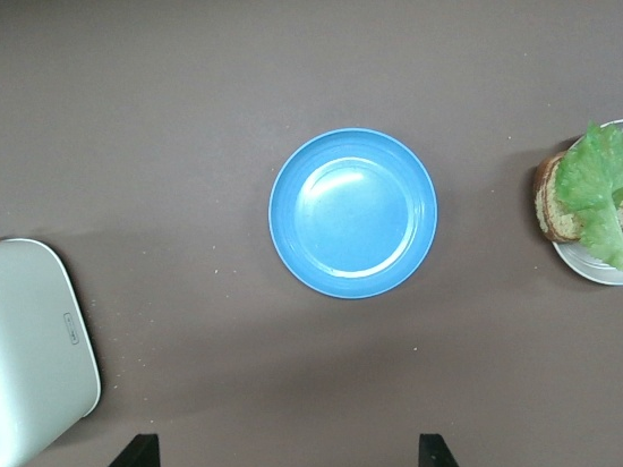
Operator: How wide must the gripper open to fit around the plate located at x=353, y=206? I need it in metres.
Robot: 0.198
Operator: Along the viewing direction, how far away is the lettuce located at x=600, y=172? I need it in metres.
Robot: 0.475
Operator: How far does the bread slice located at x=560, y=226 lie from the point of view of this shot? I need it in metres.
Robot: 0.501
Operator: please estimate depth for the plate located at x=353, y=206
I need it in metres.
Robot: 0.528
